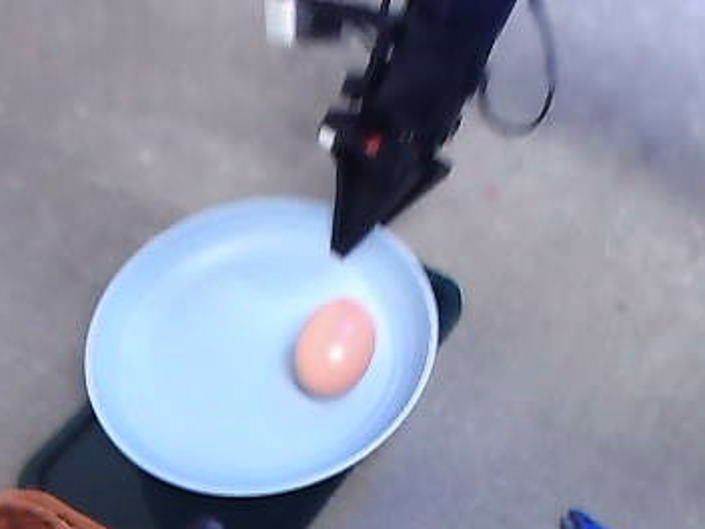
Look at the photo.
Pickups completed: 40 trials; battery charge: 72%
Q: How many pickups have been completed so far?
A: 40 trials
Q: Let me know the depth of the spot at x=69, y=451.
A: 0.560 m
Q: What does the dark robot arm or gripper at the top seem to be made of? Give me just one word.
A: Plastic
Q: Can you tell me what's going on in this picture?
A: A black robotic gripper hovers over a round, pale blue dish holding a single egg, on a grey surface.
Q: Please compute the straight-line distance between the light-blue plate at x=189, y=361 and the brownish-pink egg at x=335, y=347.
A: 0.104 m
